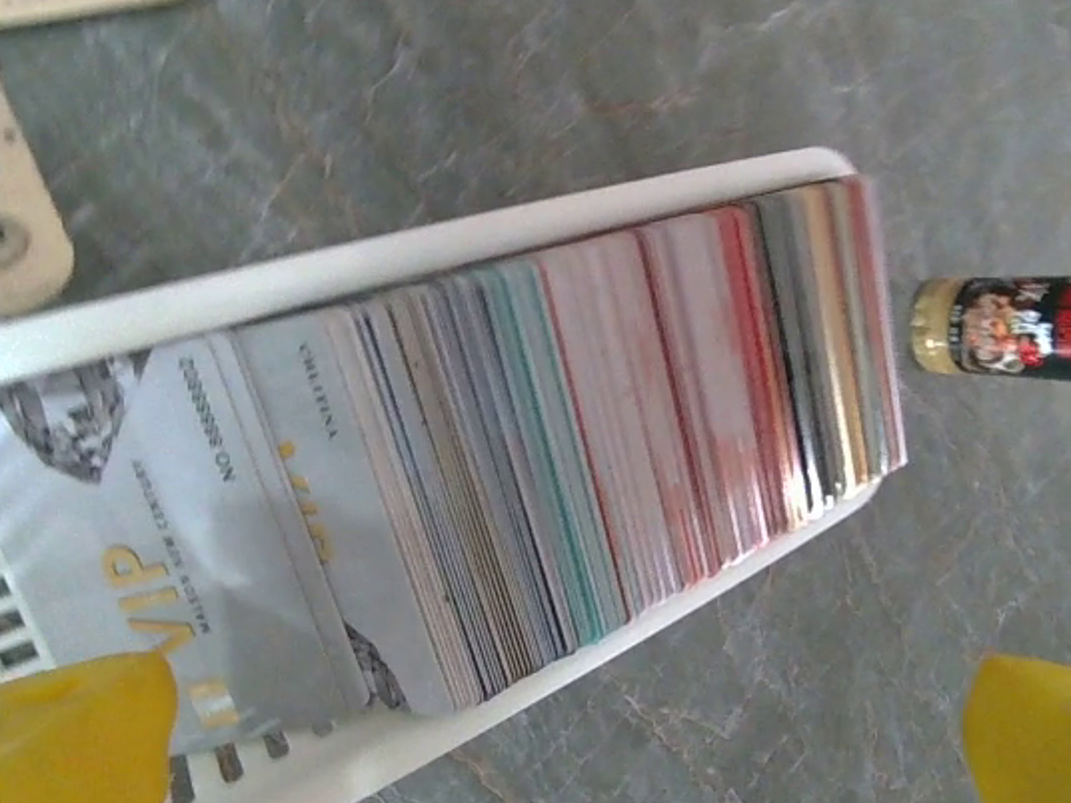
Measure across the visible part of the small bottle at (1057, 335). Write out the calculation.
True span ≈ 3.4 cm
Edge pixels: (1055, 378), (1061, 278)
Apparent span = √((1061 − 1055)² + (378 − 278)²) = 100 px
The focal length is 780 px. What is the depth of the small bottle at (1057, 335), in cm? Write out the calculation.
Distance from the camera = focal length × true span / apparent span = 780 × 3.4 / 100 = 26.5 cm
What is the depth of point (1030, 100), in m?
0.334
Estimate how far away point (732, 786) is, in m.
0.279
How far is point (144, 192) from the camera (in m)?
0.163
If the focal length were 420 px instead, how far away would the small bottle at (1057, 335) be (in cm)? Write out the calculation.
Distance from the camera = focal length × true span / apparent span = 420 × 3.4 / 100 = 14.3 cm
